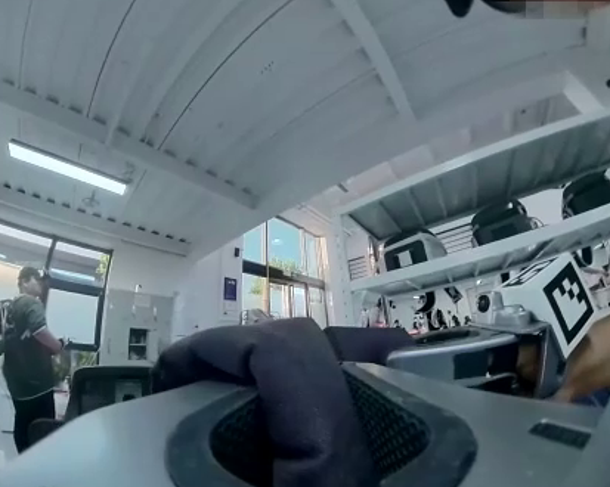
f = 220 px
(1) Camera distance of point 170,228?
A) 17 feet
B) 27 feet
C) 11 feet
Solution: C)
(2) Point 167,214 — depth?
A) 10 feet
B) 5 feet
C) 20 feet
Solution: A)
(3) Please compute the straight-line distance between point 352,95 and point 333,164.
A) 5 feet
B) 3 feet
C) 2 feet
Solution: C)
(4) From the camera's point of view, is point 333,164 or point 180,334 farther away?
A) point 333,164
B) point 180,334
Solution: B)
(5) Depth reading at point 352,95?
A) 23 feet
B) 5 feet
C) 11 feet
Solution: B)
(6) What's the distance from my viewpoint to point 210,228?
A) 20 feet
B) 11 feet
C) 35 feet
D) 6 feet
Solution: B)
(7) Let me check the distance from point 169,192 to point 180,334.
A) 5 feet
B) 7 feet
C) 15 feet
D) 10 feet
Solution: B)
